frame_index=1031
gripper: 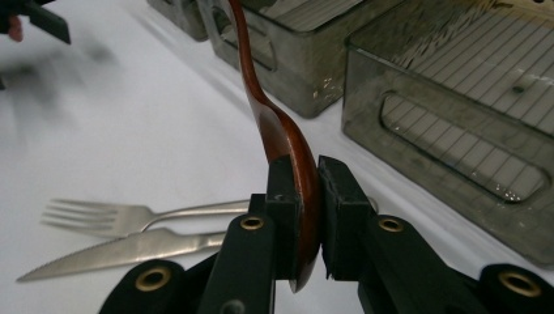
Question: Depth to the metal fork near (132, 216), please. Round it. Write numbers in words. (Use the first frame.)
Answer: twenty centimetres

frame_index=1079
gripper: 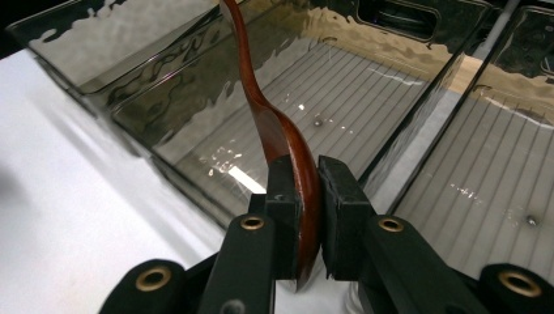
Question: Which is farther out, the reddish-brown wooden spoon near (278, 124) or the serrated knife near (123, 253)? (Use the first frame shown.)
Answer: the serrated knife

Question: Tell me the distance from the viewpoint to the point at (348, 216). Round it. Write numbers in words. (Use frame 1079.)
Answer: seven centimetres

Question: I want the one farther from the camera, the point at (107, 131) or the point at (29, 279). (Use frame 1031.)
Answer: the point at (107, 131)

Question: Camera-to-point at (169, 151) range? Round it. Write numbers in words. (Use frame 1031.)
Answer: twenty-three centimetres

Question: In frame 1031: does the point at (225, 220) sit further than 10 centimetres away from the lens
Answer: yes

